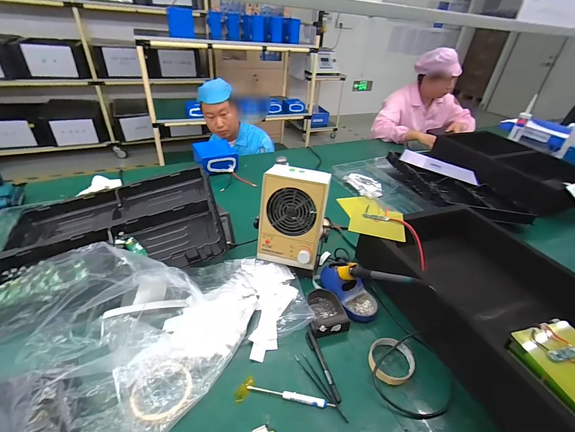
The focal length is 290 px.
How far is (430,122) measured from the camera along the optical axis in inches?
62.44

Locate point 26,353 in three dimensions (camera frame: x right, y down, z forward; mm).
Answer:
(-396, 209, 451)

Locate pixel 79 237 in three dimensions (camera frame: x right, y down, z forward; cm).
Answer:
(-46.7, 4.9, 66.6)

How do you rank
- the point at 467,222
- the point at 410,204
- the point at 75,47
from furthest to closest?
the point at 75,47 > the point at 410,204 > the point at 467,222

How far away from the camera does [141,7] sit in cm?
213.9

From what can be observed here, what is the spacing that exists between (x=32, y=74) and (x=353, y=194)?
2489 millimetres

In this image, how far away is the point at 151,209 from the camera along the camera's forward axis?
0.794 meters

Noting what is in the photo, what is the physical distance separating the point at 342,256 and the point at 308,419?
37.9 cm

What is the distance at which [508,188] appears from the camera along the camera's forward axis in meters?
1.053

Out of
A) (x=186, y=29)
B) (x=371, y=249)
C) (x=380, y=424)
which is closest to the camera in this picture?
(x=380, y=424)

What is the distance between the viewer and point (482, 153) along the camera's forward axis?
1.185 metres

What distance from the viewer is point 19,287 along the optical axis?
1.942ft

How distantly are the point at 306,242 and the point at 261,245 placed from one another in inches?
4.29

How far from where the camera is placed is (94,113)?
7.804ft

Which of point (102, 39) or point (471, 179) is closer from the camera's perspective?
point (471, 179)

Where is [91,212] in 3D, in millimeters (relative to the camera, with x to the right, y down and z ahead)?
(-516, -10, 783)

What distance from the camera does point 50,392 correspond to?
37.9 cm

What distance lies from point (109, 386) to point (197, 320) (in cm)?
18.0

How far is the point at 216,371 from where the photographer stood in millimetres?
479

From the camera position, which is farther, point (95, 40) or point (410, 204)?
point (95, 40)

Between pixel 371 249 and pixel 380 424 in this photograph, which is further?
pixel 371 249

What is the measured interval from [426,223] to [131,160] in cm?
256.3

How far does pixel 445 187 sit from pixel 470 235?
31.5 cm
